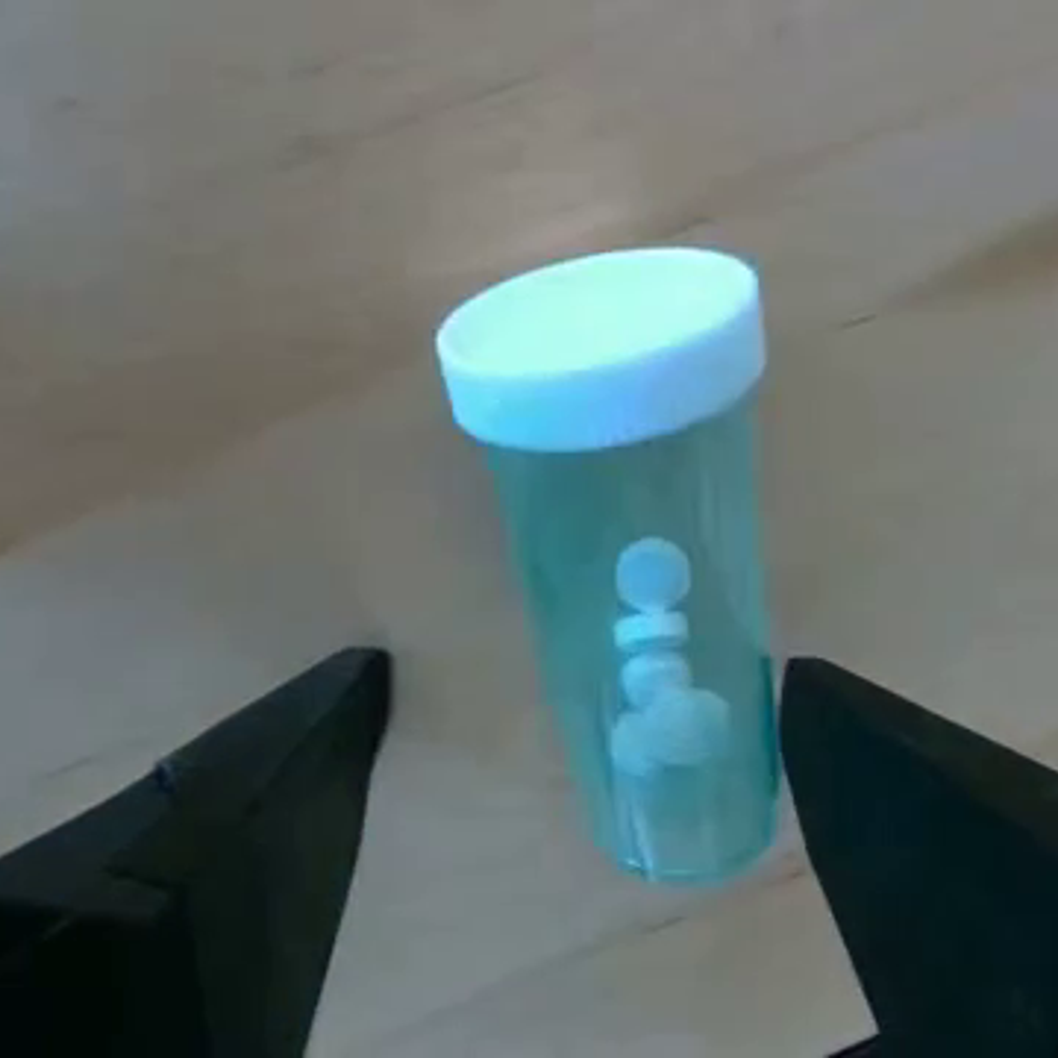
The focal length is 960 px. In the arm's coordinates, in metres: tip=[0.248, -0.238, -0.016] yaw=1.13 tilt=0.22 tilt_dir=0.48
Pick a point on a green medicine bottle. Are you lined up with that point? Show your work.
Green medicine bottle: pixel (645, 630)
Going straight down, the gripper lands at: (593, 702)
Error right in the picture ≈ 0.001 m
Error up in the picture ≈ 0.019 m
Picture right, in the arm's axes = (cos(yaw), sin(yaw)) = (cos(1.13), sin(1.13)) = (0.427, 0.904)
Picture up, in the arm's axes = (-sin(yaw), cos(yaw)) = (-0.904, 0.427)
Move = error right × picture right + error up × picture up = 0.001 × (0.427, 0.904) + 0.019 × (-0.904, 0.427) = (-0.017, 0.009) m
Target = tip + move = (0.248, -0.238) + (-0.017, 0.009) = (0.231, -0.229) m
Distance to move = √((-0.017)² + 0.009²) = 0.019 m
Lined up (within 0.02 m)? 0.019 < 0.02, so yes
